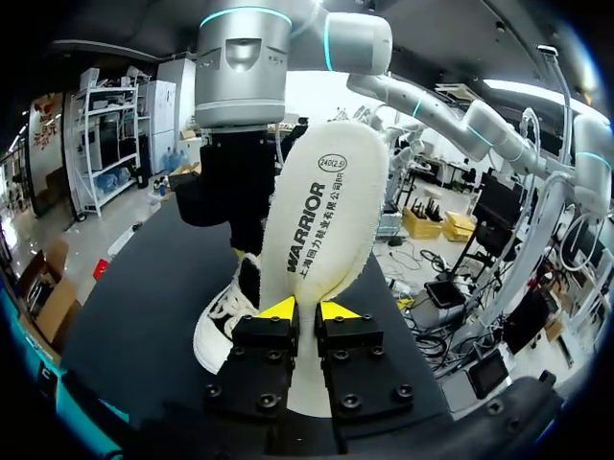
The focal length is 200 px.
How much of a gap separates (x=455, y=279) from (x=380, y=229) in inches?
38.59

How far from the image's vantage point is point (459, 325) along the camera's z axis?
0.86 meters

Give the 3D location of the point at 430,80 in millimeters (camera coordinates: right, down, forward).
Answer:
(3071, -3693, 3436)

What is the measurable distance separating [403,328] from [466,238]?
107.22 inches

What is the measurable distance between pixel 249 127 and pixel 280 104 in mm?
38

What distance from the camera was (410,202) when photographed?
2.53 meters

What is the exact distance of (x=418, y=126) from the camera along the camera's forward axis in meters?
1.29

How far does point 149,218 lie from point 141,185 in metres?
3.02

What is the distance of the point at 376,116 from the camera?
129.5cm

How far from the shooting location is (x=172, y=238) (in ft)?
1.51

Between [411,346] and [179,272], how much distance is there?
47.8cm

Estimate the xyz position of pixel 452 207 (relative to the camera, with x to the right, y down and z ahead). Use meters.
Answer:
(2.751, -0.349, 3.182)

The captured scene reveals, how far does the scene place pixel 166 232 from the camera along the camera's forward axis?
1.565ft

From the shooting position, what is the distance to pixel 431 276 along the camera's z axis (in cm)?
160.8

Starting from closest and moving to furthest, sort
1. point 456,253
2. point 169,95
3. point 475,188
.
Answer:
point 456,253 → point 169,95 → point 475,188

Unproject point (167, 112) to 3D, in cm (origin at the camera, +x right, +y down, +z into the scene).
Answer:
(-275.7, -220.8, 277.5)

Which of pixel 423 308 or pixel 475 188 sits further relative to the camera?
pixel 475 188

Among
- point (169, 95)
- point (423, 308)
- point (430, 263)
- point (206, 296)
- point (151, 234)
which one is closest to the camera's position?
point (206, 296)

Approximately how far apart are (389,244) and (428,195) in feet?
4.10

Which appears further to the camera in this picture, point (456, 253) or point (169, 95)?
point (169, 95)

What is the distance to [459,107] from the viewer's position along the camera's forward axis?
3.99 meters

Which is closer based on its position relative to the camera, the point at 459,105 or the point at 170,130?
the point at 170,130

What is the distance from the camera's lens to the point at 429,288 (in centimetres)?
95.8
